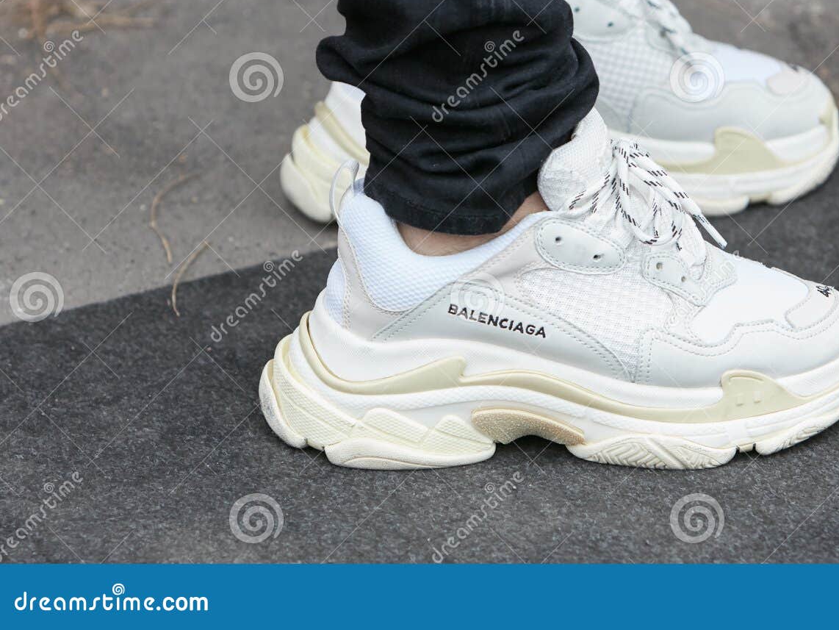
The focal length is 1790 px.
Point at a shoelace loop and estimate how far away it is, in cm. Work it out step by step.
Pixel: (657, 194)
Edges: (605, 176), (726, 242)
Apparent size = sqrt((726 - 605)^2 + (242 - 176)^2) = 138 px
Real size ≈ 7.3 cm
Distance from the camera = focal length * real size / apparent size = 1790 * 7.3 / 138 = 94.7 cm
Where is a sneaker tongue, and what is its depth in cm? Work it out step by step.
Pixel: (591, 173)
Edges: (556, 149), (705, 253)
Apparent size = sqrt((705 - 556)^2 + (253 - 149)^2) = 182 px
Real size ≈ 9.3 cm
Distance from the camera = focal length * real size / apparent size = 1790 * 9.3 / 182 = 91.5 cm
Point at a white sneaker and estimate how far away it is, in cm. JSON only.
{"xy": [566, 332], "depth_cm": 92.8}
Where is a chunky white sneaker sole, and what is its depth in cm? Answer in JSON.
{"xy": [538, 406], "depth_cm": 94.2}
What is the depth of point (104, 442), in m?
0.975
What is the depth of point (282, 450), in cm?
96.8
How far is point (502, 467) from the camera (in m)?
0.956
